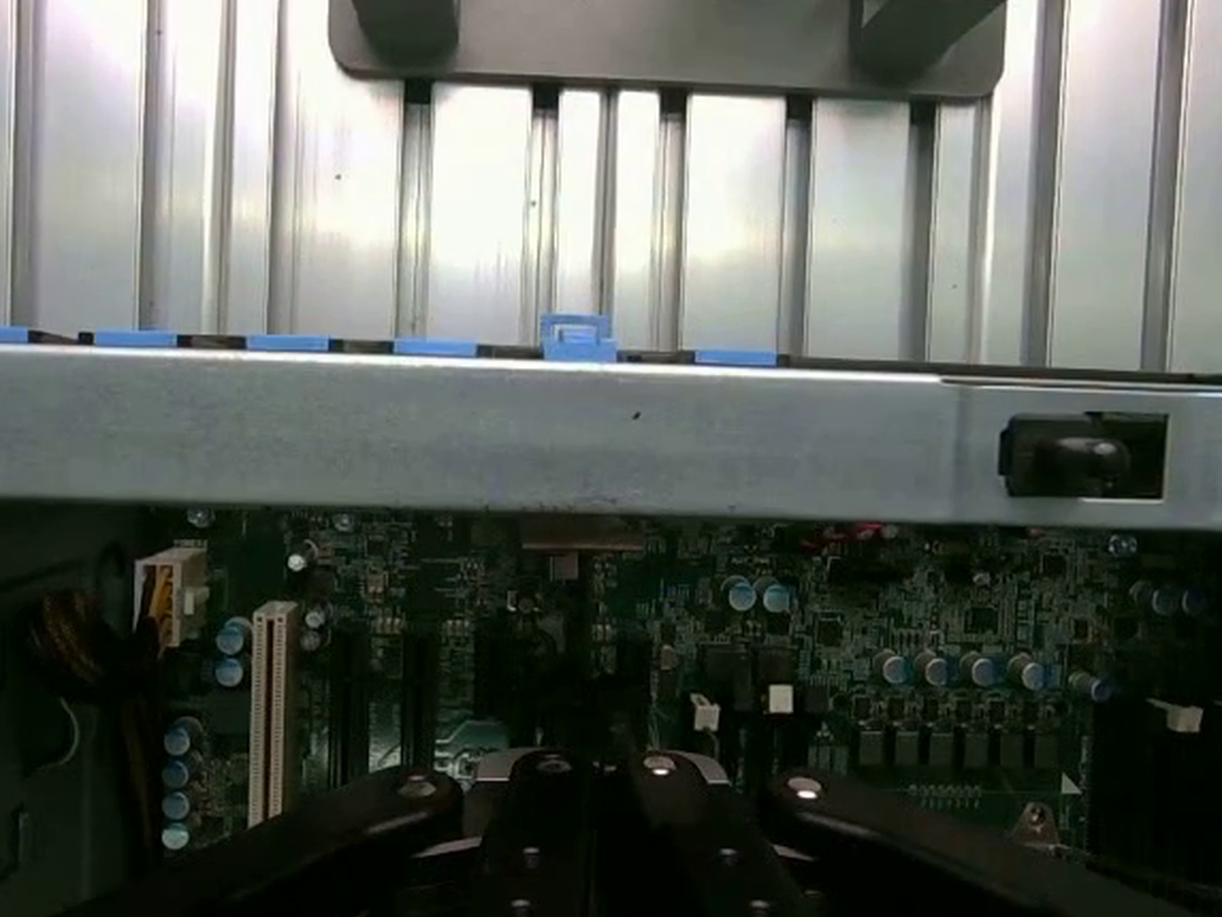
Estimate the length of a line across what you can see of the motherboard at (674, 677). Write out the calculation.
Physical span ~ 30.9 cm
Edges: (164, 681), (1204, 674)
Span in the image = sqrt((1204 - 164)**2 + (681 - 674)**2) = 1040 px
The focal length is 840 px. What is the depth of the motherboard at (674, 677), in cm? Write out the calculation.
Depth = focal length * physical span / span in the image = 840 * 30.9 / 1040 = 25.0 cm
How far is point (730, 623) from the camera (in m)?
0.246
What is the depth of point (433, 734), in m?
0.245
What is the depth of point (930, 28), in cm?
23.8
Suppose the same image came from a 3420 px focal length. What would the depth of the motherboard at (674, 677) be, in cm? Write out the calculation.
Depth = focal length * physical span / span in the image = 3420 * 30.9 / 1040 = 101.6 cm
